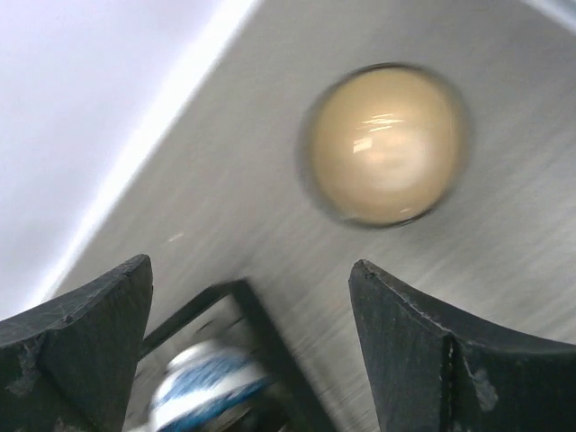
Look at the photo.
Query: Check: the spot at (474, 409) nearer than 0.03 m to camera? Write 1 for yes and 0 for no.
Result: 0
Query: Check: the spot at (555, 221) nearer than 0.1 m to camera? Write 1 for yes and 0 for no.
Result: 0
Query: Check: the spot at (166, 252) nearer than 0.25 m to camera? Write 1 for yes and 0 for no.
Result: 0
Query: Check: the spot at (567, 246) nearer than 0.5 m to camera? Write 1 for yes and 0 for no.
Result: 1
